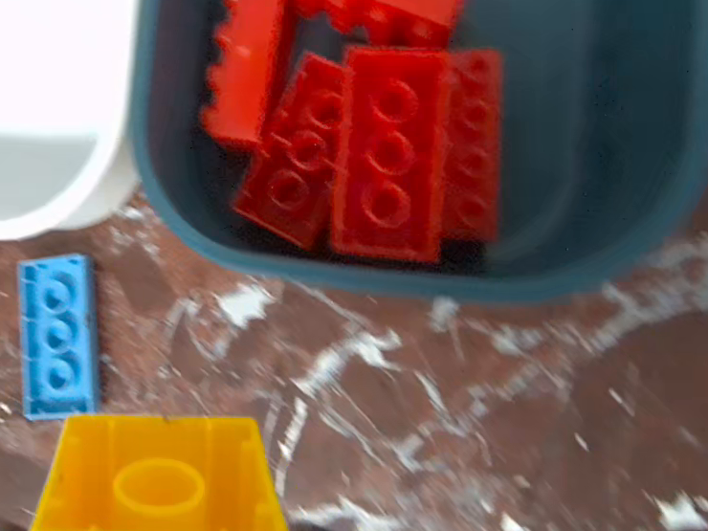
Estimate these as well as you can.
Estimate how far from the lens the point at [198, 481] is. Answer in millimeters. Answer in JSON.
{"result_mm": 88}
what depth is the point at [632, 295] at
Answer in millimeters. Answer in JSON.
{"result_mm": 266}
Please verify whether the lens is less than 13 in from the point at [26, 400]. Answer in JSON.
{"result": true}
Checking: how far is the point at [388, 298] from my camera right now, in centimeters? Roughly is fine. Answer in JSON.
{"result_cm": 27}
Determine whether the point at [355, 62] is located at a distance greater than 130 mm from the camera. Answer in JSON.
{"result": true}
